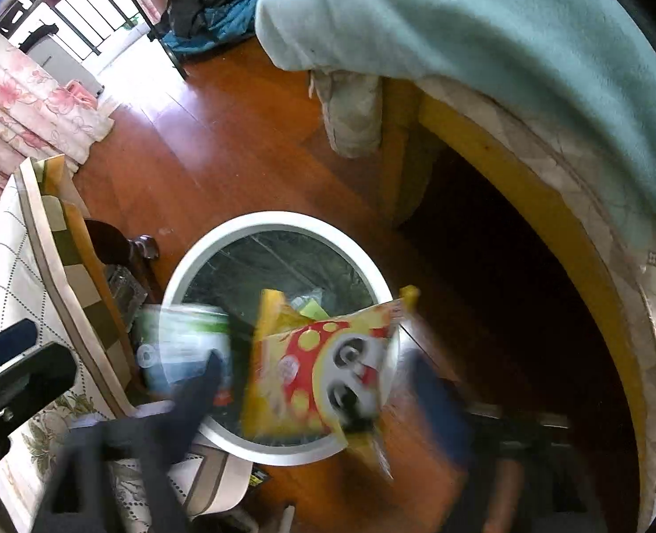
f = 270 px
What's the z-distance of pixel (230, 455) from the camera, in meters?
0.231 m from the camera.
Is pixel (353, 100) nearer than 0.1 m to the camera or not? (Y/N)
N
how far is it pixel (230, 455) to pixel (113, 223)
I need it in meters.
About 0.798 m.
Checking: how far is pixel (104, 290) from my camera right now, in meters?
Estimated at 0.368 m.
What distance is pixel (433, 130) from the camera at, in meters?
I'd say 0.228 m.
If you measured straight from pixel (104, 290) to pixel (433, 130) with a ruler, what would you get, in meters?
About 0.548 m apart.
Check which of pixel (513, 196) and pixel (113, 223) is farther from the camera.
Pixel (113, 223), it's more distant.
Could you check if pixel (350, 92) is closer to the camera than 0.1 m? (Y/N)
N
